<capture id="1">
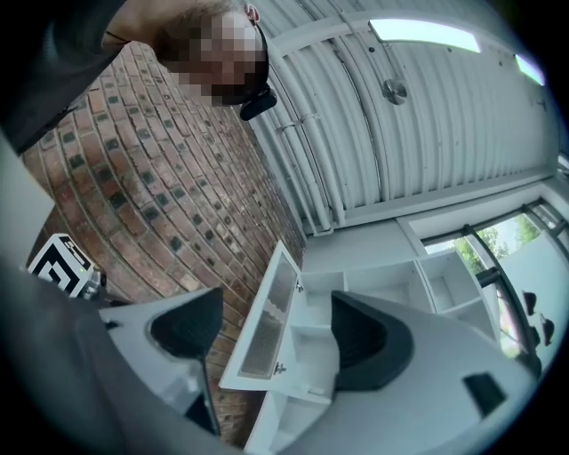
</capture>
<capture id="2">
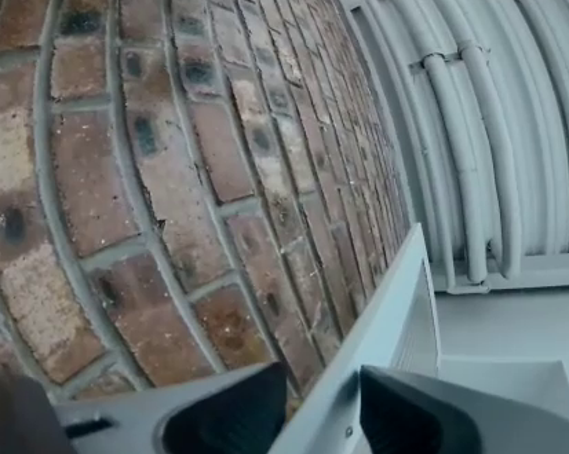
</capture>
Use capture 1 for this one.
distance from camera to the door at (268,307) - 49.5 centimetres
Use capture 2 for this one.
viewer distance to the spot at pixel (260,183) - 24.4 centimetres
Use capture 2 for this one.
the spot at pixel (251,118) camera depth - 24.7 centimetres
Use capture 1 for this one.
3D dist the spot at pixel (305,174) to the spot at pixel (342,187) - 58.9 centimetres
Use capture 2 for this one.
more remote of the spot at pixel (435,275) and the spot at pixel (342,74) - The spot at pixel (435,275)
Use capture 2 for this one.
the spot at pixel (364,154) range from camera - 49.6 centimetres
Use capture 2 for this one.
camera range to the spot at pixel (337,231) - 34.4 centimetres
